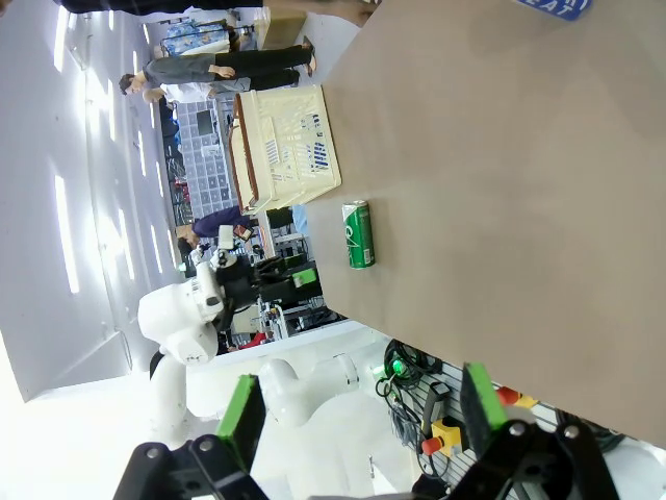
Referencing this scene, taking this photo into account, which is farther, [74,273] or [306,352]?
[74,273]

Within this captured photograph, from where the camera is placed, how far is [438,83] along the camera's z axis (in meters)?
0.429

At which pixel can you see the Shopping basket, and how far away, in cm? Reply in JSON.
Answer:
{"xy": [287, 145], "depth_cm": 79.5}

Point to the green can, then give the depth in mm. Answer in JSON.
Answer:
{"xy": [358, 234], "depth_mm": 723}

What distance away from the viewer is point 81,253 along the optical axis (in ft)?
9.848

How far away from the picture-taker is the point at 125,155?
513.6 cm

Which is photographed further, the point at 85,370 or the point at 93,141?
the point at 93,141

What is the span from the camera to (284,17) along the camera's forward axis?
292.9cm

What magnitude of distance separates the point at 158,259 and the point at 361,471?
4.782 meters

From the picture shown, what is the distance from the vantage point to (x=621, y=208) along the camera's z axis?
0.775ft

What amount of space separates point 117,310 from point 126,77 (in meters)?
2.399

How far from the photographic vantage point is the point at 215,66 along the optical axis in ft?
9.400

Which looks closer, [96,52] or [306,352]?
[306,352]

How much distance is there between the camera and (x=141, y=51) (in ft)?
20.328

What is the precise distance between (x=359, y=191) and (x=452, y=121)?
34.4 cm

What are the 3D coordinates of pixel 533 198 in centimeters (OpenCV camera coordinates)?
(19.0, -5.9, 33.1)

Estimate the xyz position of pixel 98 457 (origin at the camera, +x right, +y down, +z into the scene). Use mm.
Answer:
(-1289, 1067, 1532)

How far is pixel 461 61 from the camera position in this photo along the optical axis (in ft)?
1.235

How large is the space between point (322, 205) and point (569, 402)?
825 mm
